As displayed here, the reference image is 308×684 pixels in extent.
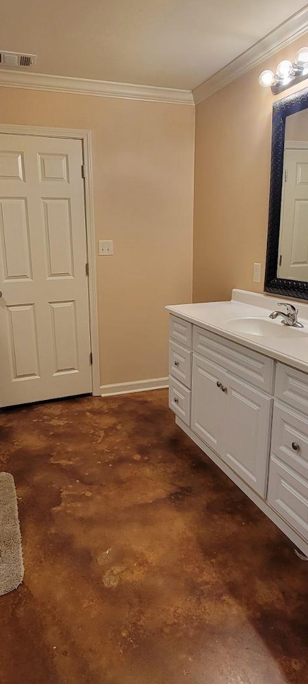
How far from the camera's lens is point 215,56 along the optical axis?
2.54 m

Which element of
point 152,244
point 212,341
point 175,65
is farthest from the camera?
point 152,244

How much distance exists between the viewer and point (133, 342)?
3461mm

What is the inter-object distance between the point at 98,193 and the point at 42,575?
2.43m

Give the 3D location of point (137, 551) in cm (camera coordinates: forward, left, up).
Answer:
(178, 7, -85)

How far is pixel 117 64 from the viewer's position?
2.62m

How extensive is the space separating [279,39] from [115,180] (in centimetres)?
135

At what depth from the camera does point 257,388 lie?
1.86m

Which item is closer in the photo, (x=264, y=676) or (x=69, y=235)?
(x=264, y=676)

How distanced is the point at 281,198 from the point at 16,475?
2.08m

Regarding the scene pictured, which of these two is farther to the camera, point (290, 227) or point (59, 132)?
point (59, 132)

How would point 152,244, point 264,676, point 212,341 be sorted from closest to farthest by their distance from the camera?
point 264,676 < point 212,341 < point 152,244

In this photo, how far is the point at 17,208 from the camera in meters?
2.92

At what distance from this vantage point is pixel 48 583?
1619 mm

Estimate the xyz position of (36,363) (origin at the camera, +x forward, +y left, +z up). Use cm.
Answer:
(321, 87, -16)

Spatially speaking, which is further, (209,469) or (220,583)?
(209,469)

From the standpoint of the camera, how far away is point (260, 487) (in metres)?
1.92

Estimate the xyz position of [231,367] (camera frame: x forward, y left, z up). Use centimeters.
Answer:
(205, -36, -12)

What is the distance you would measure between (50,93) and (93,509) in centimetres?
261

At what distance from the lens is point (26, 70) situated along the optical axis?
2.69 m

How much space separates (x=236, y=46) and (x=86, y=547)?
267 cm

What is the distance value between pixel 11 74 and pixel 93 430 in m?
2.33

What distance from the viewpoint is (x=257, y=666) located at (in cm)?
132
